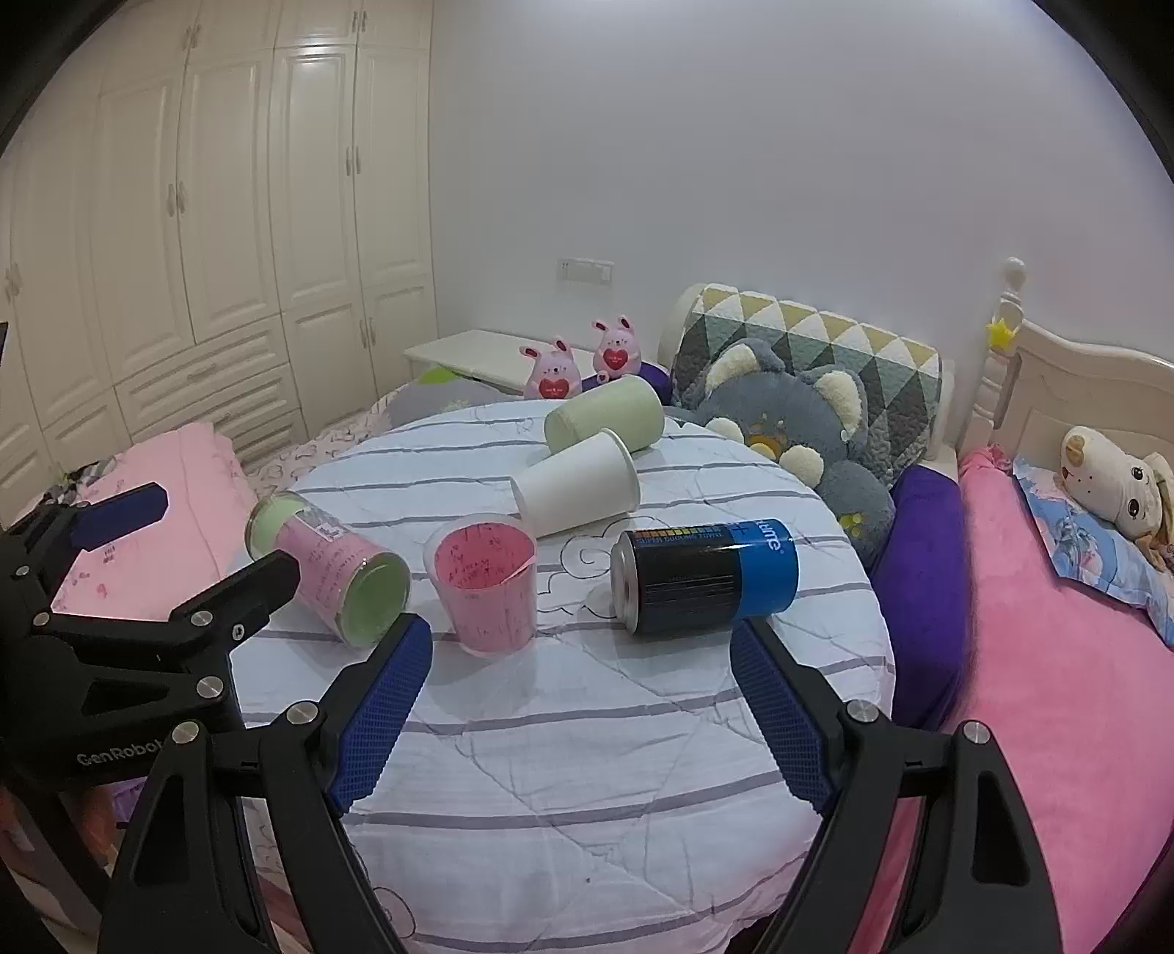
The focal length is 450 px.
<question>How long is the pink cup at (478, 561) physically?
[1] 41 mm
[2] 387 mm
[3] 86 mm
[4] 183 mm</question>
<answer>3</answer>
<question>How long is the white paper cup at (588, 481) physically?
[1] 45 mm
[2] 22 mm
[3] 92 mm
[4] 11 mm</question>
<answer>3</answer>
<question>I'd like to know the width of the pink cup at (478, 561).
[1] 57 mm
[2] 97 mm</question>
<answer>1</answer>
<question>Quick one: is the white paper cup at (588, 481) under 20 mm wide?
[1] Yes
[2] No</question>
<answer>2</answer>
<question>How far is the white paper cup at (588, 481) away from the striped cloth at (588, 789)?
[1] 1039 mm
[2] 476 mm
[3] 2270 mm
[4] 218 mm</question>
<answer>4</answer>
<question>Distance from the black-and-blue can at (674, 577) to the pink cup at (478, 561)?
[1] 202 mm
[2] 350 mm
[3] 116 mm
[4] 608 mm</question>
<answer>3</answer>
